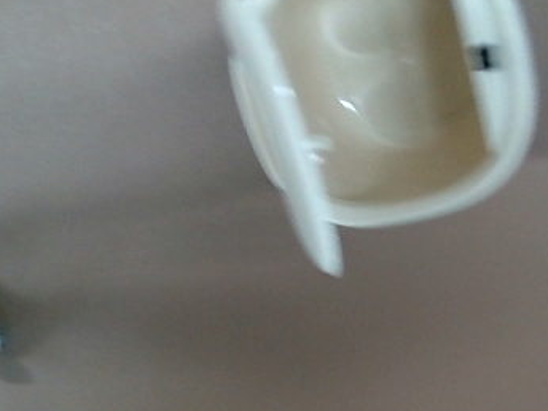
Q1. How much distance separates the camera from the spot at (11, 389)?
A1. ~25.4 in

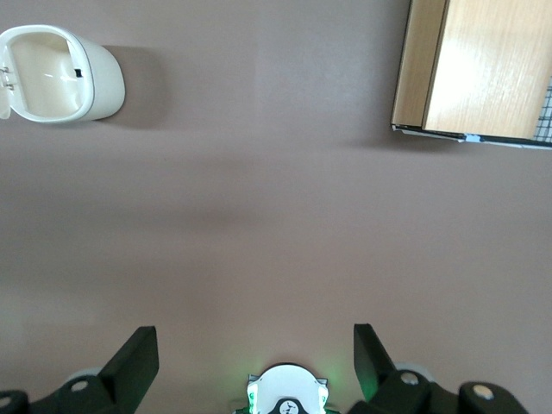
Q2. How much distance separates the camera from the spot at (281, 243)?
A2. ~27.1 in

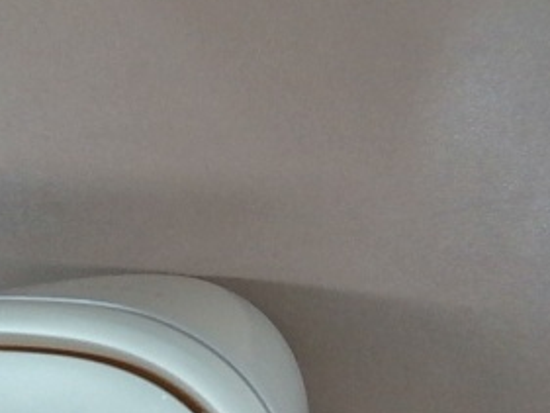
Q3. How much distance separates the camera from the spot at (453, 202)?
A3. ~11.4 in

